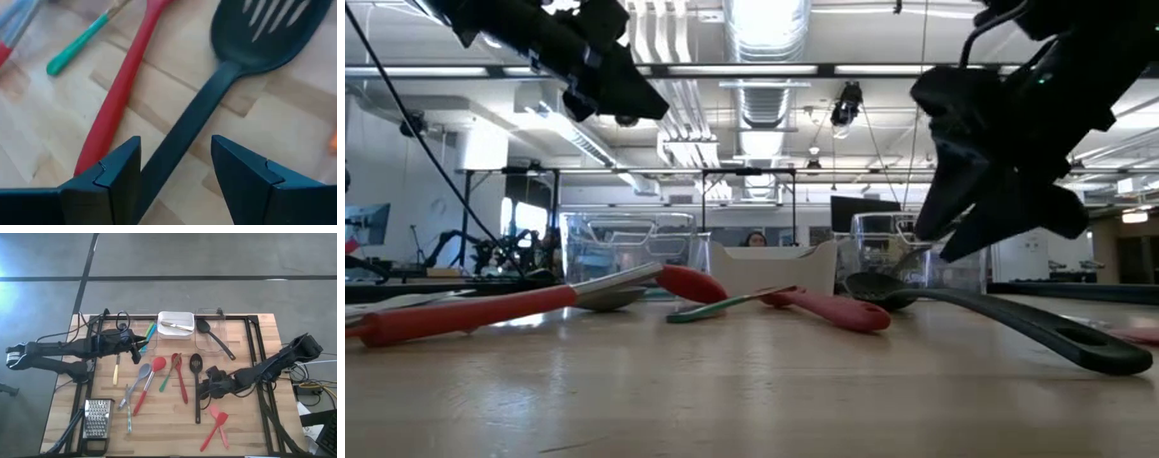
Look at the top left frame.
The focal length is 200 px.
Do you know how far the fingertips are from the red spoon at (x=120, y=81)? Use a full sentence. Distance from the claw tips to the red spoon at (x=120, y=81) is estimated at 3.9 inches.
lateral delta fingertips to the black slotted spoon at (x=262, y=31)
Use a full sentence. Laterally, the black slotted spoon at (x=262, y=31) lies away from the gripper tips by 2.6 inches to the right.
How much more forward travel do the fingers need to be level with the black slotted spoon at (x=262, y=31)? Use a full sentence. The gripper's remaining advance to be level with the black slotted spoon at (x=262, y=31) is 2.7 inches.
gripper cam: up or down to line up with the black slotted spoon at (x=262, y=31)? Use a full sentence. The gripper, to aim squarely at the black slotted spoon at (x=262, y=31), must move in the image up.
